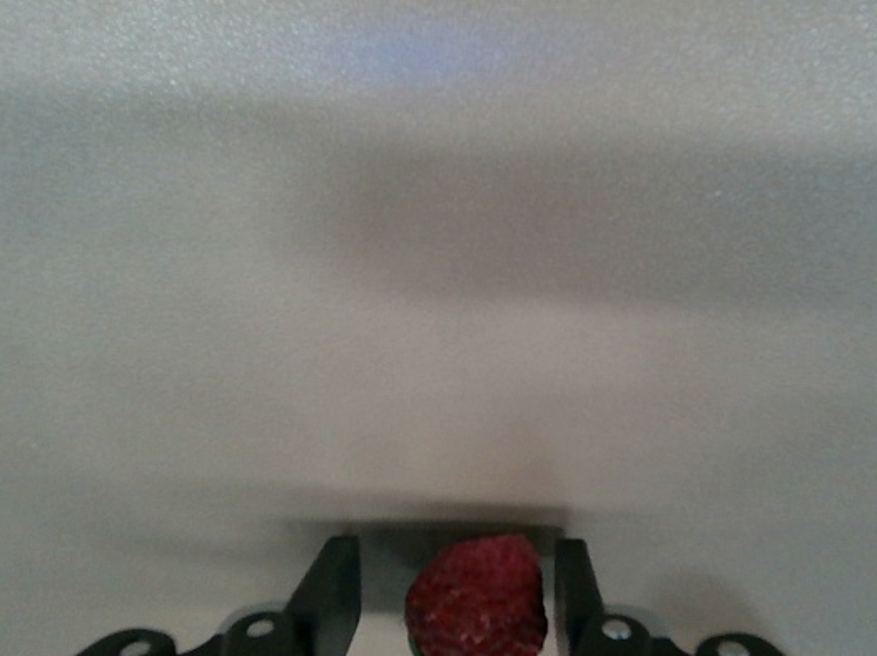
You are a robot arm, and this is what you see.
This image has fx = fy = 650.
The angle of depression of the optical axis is 70°.
